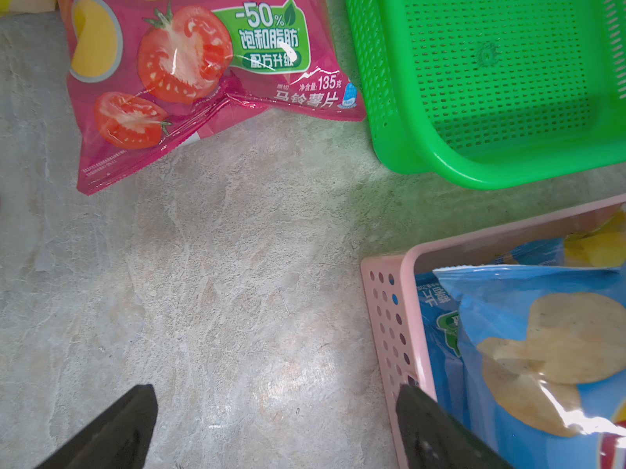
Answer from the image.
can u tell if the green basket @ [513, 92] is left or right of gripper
right
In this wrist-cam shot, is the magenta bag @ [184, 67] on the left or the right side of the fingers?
left
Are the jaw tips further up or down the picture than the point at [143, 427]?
up
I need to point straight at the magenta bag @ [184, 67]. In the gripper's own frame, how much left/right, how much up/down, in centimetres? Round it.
left: 5, then up: 10
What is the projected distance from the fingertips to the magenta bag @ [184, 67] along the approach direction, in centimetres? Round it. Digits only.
11
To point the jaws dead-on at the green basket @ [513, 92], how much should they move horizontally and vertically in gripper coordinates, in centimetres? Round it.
right: 26, then up: 10
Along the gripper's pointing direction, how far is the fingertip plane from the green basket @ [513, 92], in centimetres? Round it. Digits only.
27
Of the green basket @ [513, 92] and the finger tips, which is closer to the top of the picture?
the green basket @ [513, 92]
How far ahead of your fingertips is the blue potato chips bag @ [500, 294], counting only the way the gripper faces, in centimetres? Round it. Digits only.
7
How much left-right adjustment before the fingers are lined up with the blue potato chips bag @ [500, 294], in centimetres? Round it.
right: 14
